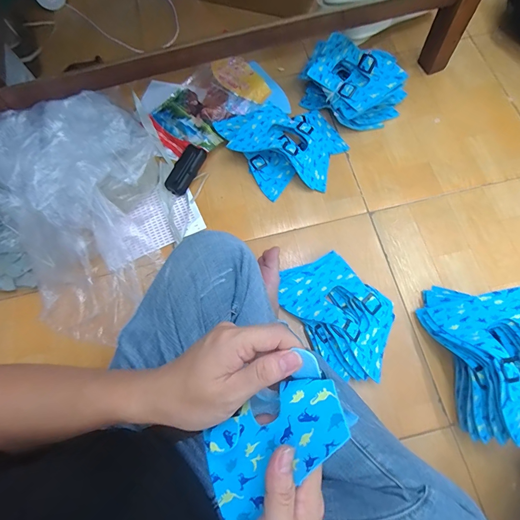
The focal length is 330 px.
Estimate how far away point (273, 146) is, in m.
0.662
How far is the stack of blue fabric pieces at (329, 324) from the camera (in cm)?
57.5
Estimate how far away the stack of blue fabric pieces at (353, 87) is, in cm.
70.4
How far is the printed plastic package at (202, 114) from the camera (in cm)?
74.5
